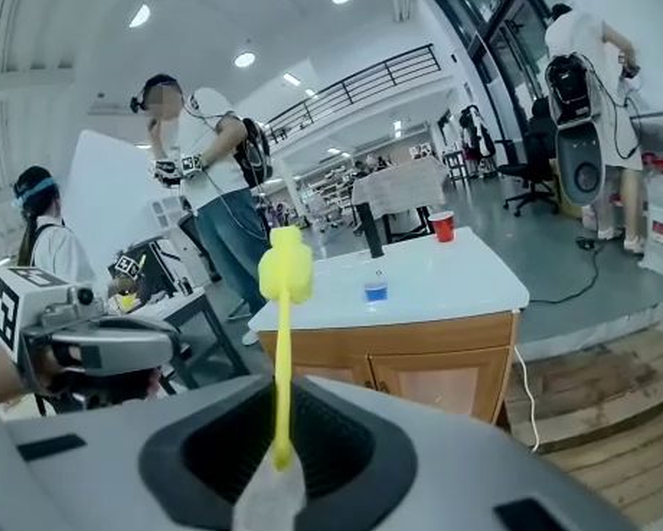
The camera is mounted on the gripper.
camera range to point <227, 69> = 12 feet.
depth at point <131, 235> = 8 feet.
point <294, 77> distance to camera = 16 feet.
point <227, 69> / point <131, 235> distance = 15 feet.
